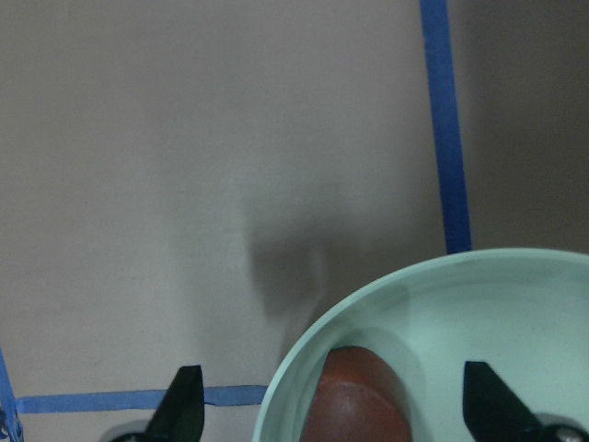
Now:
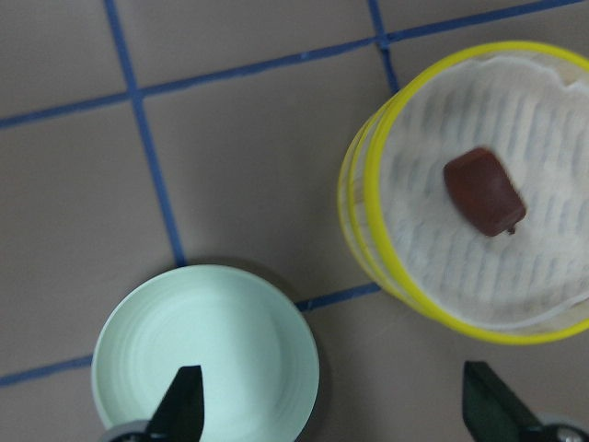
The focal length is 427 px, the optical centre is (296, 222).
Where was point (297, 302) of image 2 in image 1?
out of view
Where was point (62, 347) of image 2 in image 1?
out of view
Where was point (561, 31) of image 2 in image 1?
out of view
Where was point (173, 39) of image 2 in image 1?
out of view
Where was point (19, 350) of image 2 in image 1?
out of view
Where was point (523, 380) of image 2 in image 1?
out of view
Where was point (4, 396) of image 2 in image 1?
out of view
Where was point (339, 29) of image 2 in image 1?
out of view
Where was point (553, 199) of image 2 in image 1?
out of view
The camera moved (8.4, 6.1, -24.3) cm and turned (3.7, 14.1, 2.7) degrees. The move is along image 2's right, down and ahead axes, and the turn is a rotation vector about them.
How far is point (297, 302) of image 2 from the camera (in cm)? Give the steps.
Match in image 1: out of view, so can't triangulate
Depth ≈ 43.6 cm
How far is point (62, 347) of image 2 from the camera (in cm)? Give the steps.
Match in image 1: out of view, so can't triangulate
Depth ≈ 43.0 cm
